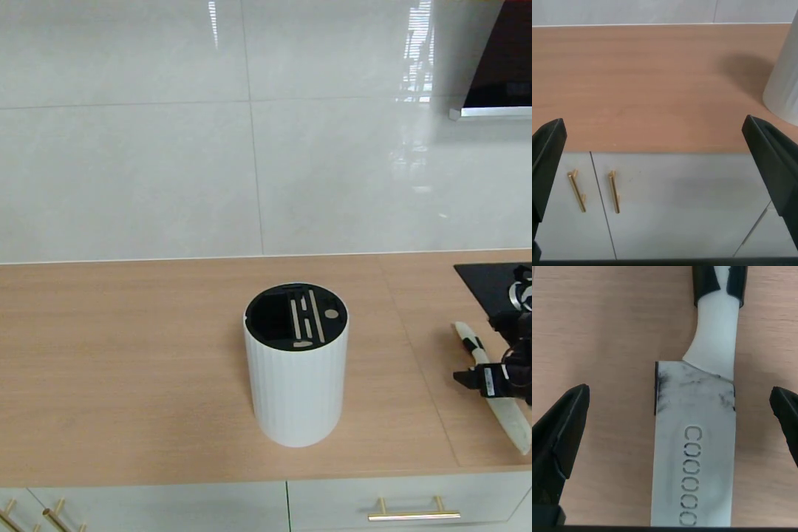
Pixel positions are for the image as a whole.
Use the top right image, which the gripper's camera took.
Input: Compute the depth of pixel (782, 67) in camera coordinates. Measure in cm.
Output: 47.2 centimetres
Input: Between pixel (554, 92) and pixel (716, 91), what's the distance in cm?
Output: 37.3 centimetres
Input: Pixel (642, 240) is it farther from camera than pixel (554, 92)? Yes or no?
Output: yes
